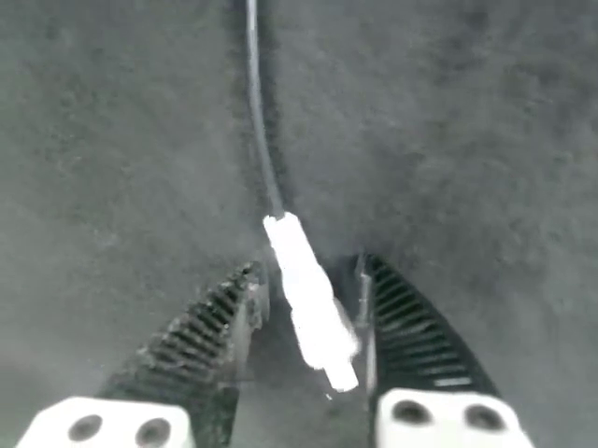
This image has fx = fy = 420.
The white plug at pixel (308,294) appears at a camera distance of 0.116 meters.
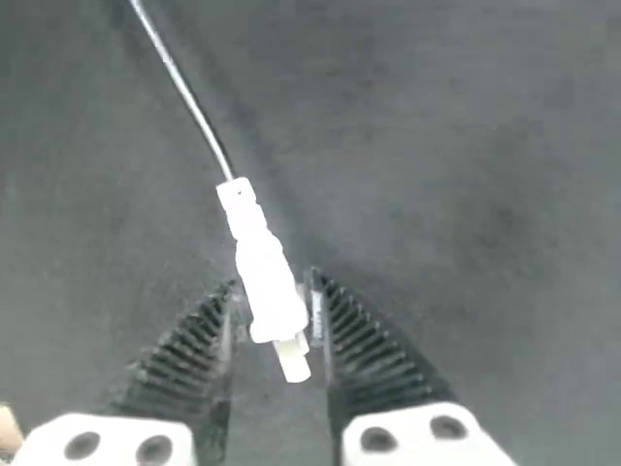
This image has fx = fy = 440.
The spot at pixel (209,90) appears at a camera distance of 0.128 meters.
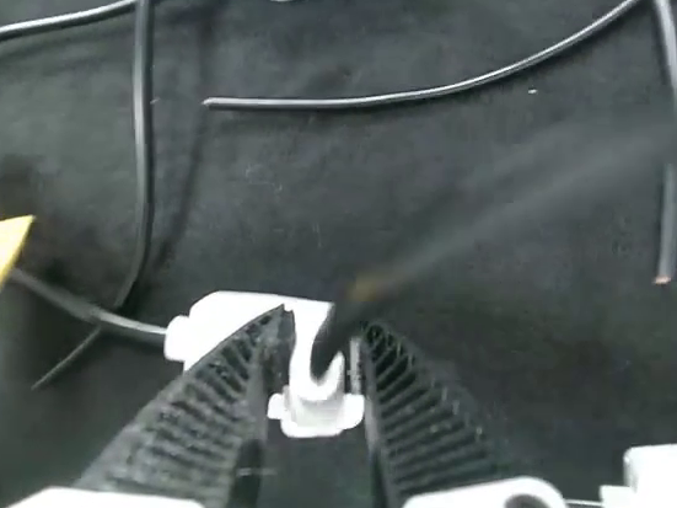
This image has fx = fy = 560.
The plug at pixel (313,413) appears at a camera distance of 0.121 meters.
